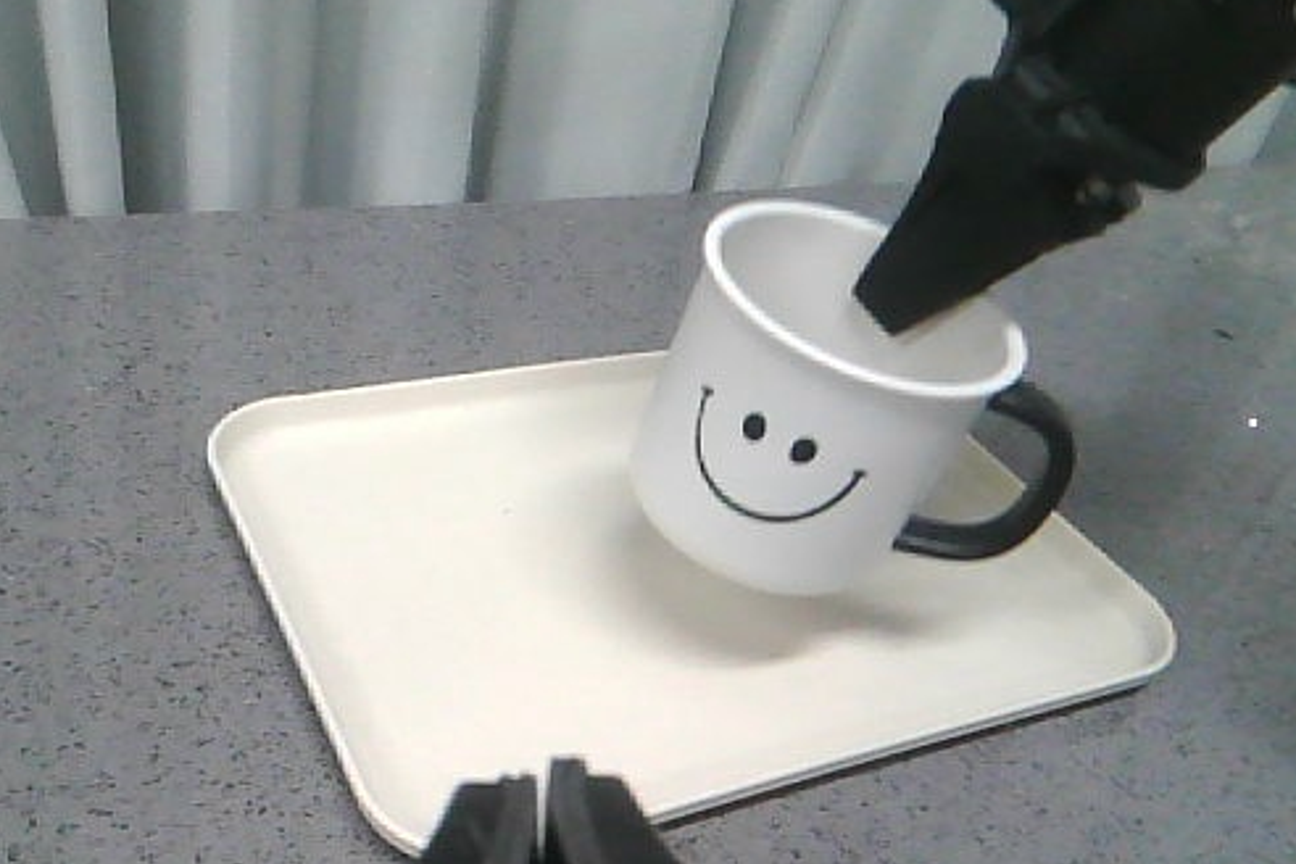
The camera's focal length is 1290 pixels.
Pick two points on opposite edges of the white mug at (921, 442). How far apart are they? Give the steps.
True size ≈ 13.1 cm
Edges: (667, 353), (1062, 491)
Size in the image = √((1062 - 667)² + (491 - 353)²) = 418 px
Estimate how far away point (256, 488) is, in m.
0.452
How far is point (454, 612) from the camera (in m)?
0.419
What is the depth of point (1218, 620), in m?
0.489
